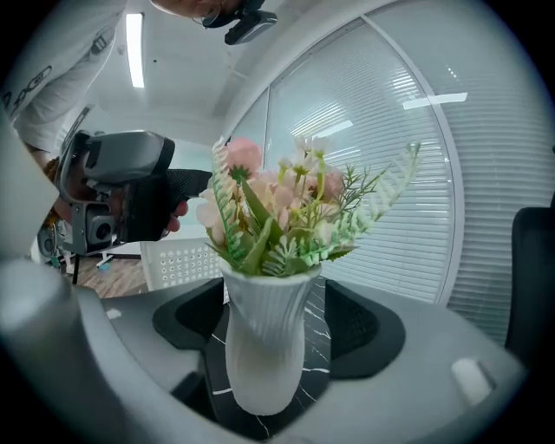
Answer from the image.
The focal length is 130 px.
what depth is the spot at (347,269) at 0.530 m
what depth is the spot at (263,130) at 1.145 m
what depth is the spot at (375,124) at 0.409 m
